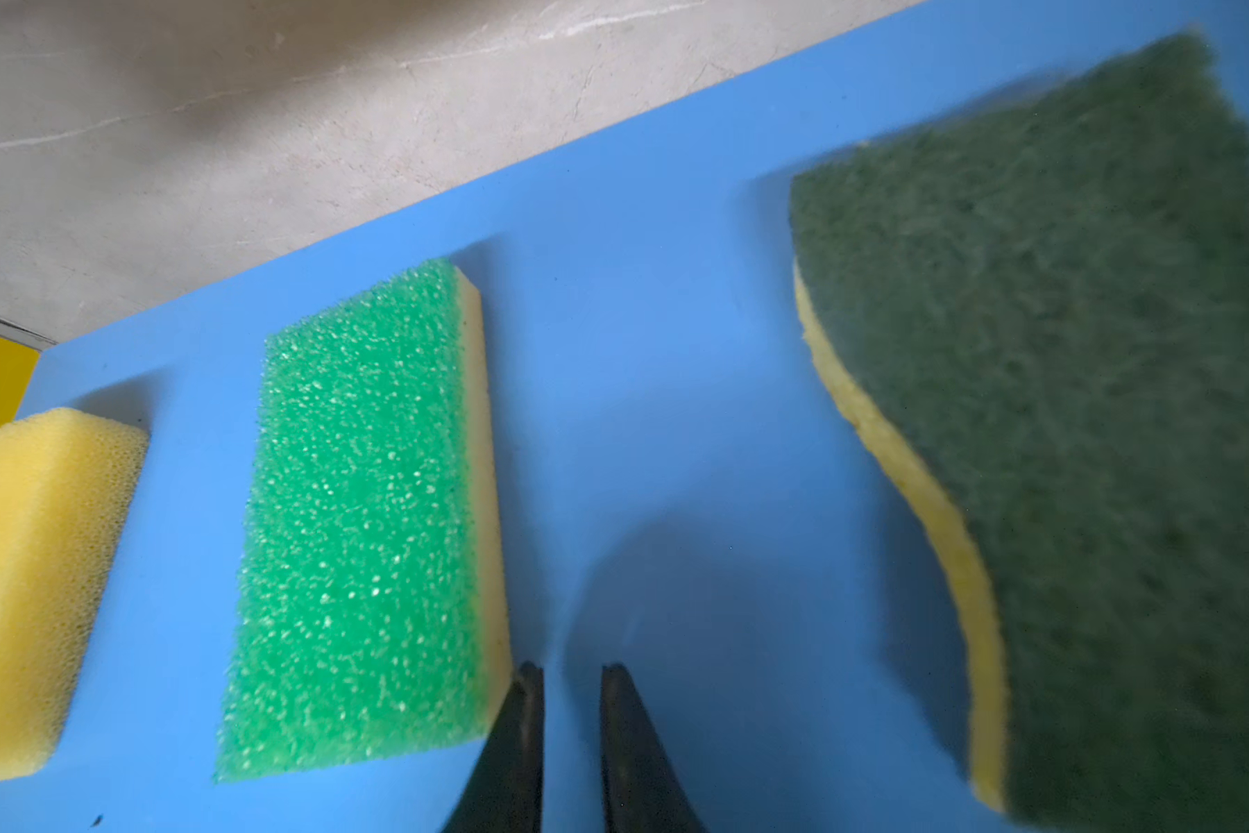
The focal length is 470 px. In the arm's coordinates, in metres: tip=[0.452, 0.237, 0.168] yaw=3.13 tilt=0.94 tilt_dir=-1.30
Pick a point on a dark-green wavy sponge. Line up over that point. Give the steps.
Dark-green wavy sponge: pixel (1088, 432)
Where the gripper would land: (583, 679)
Offset right in the picture ≈ 0.088 m
Offset up in the picture ≈ 0.033 m
Picture right, in the arm's axes = (cos(yaw), sin(yaw)) = (cos(3.13), sin(3.13)) = (-1.000, 0.012)
Picture up, in the arm's axes = (-sin(yaw), cos(yaw)) = (-0.012, -1.000)
Move = offset right × picture right + offset up × picture up = 0.088 × (-1.000, 0.012) + 0.033 × (-0.012, -1.000) = (-0.088, -0.032) m
Goal = tip + move = (0.452, 0.237) + (-0.088, -0.032) = (0.364, 0.205) m
Length of the move = √((-0.088)² + (-0.032)²) = 0.094 m
Already lined up (within 0.02 m)? 0.094 ≥ 0.02, so no
